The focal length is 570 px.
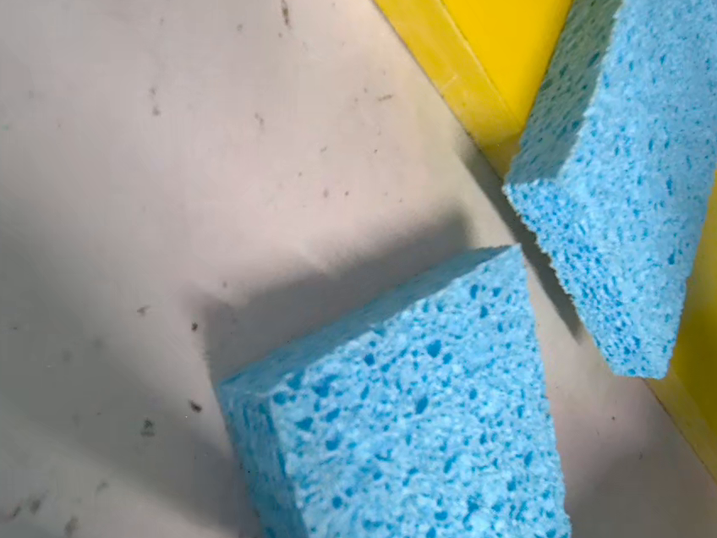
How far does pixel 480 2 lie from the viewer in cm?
13.3

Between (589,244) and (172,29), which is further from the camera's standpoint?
(589,244)

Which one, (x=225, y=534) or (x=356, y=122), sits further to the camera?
(x=356, y=122)

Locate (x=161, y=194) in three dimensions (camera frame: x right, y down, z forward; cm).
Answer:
(-3.1, -1.0, 8.7)

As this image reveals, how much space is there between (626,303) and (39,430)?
0.14m

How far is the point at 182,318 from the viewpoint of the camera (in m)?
0.09

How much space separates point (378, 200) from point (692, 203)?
0.375 feet

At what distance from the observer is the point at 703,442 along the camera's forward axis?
0.26 metres

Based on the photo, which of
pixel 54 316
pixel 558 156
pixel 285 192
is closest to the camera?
pixel 54 316

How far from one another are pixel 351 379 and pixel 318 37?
0.206 ft

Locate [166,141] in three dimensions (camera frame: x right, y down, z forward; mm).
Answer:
(-30, -18, 89)

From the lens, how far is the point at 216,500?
0.09 m

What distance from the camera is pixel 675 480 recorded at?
24.8 cm

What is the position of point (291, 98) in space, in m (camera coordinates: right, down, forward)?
(-0.013, -0.028, 0.108)

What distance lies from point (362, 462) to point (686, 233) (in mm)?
140

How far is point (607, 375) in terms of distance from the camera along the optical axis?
20.3cm

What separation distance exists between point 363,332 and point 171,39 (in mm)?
52

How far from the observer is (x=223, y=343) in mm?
93

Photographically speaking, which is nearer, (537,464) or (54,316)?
(54,316)

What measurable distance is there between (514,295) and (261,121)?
2.26 inches

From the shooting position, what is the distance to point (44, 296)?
0.07 m

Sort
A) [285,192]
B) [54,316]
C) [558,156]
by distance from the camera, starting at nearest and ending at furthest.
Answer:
1. [54,316]
2. [285,192]
3. [558,156]

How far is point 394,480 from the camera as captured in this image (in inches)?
3.56
